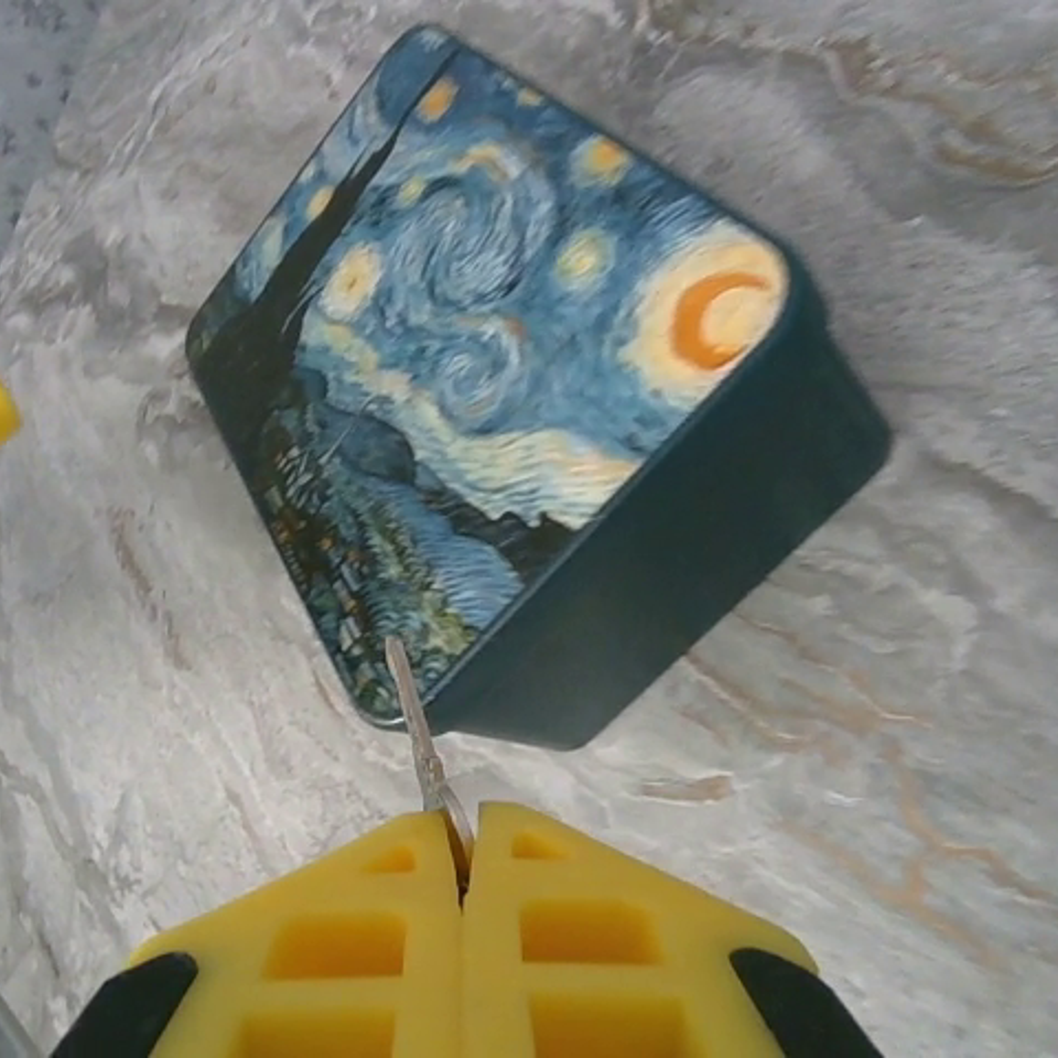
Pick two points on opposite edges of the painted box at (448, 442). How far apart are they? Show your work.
True size ≈ 12.6 cm
Edge pixels: (300, 591), (699, 192)
Size in pixels = √((699 − 300)² + (591 − 192)²) = 564 px
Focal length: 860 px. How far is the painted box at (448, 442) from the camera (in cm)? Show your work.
Depth = focal length × true size / size in pixels = 860 × 12.6 / 564 = 19.2 cm
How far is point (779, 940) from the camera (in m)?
0.065
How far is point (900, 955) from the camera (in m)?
0.177
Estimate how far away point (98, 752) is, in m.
0.383
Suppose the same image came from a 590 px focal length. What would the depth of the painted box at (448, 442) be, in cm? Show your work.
Depth = focal length × true size / size in pixels = 590 × 12.6 / 564 = 13.2 cm
